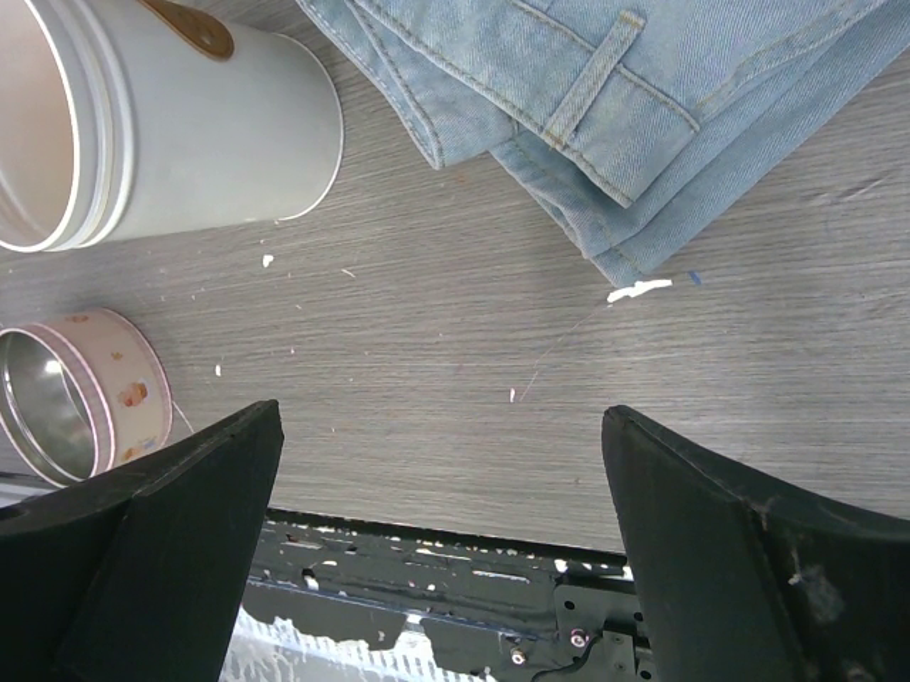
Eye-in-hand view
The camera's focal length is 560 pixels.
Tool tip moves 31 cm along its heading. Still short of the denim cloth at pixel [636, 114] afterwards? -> no
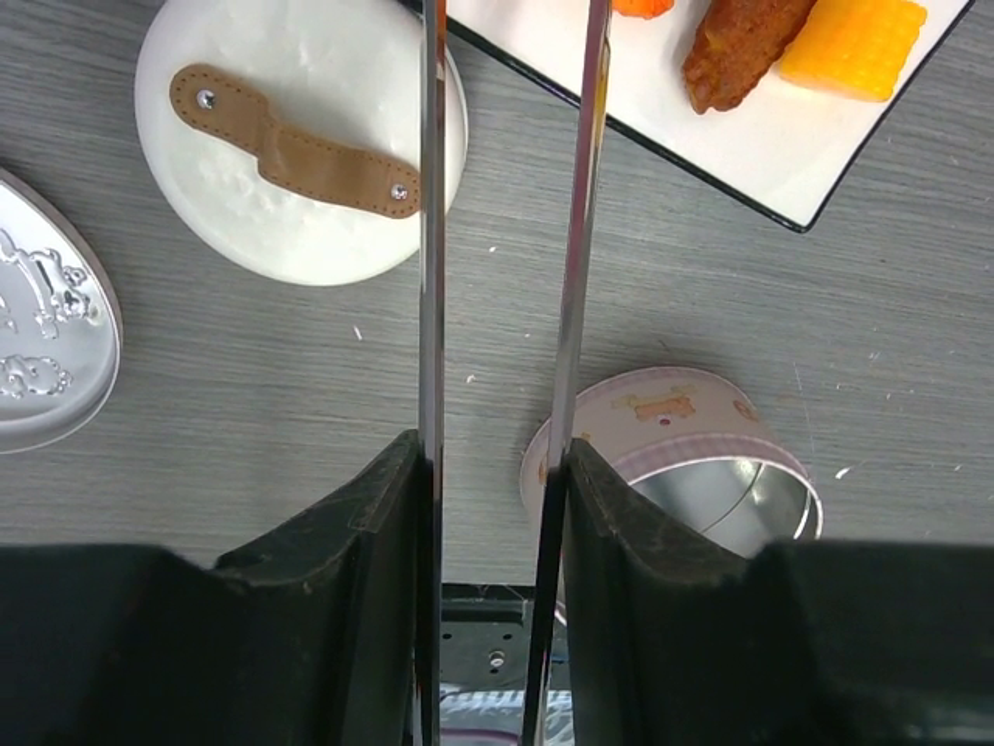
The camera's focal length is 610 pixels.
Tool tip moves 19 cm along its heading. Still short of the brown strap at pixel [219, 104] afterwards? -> no
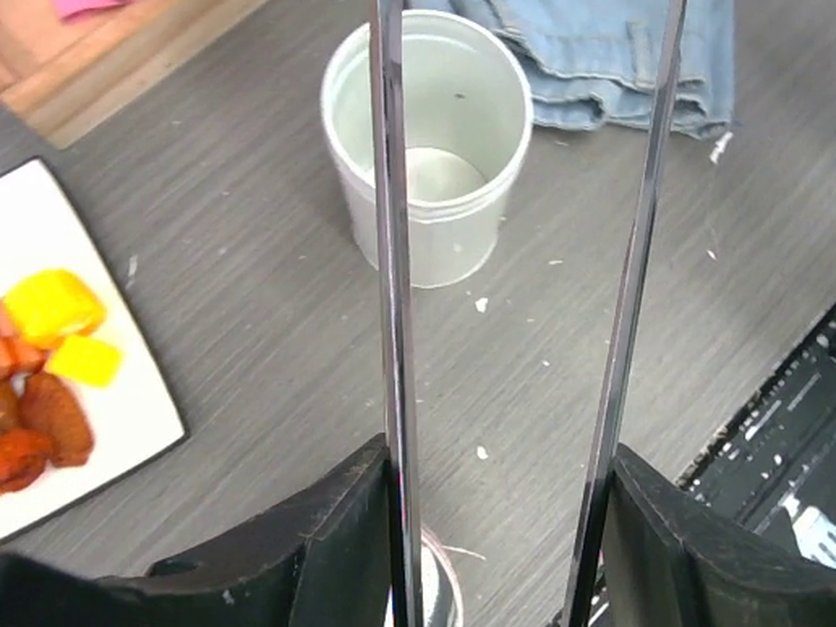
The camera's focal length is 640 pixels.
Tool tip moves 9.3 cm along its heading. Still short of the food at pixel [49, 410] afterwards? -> yes
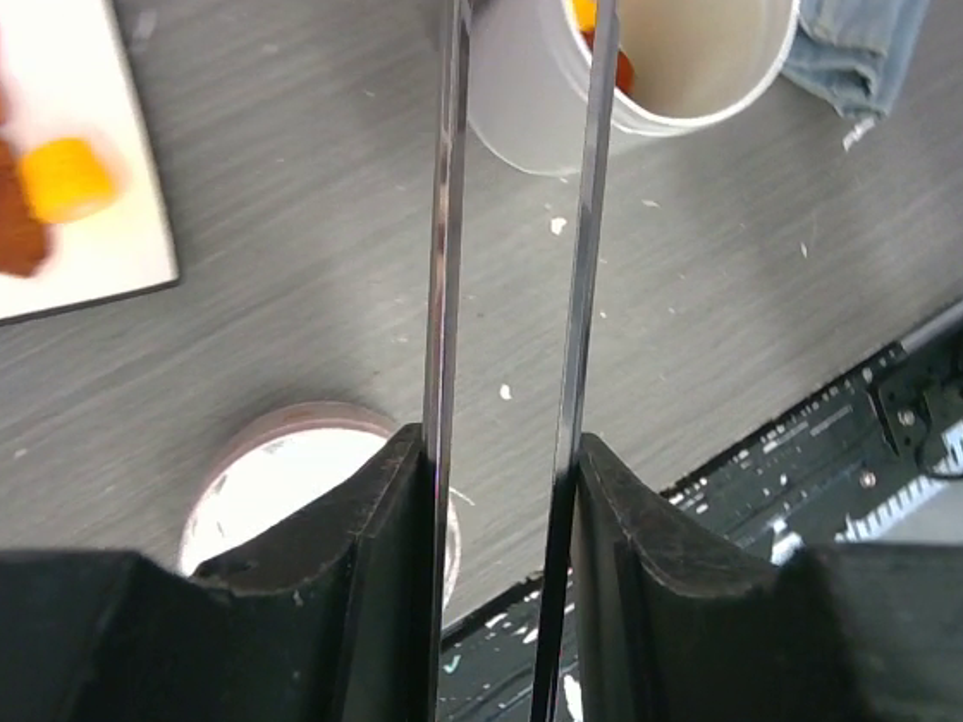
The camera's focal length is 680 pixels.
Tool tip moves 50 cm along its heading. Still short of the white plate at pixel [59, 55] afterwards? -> no
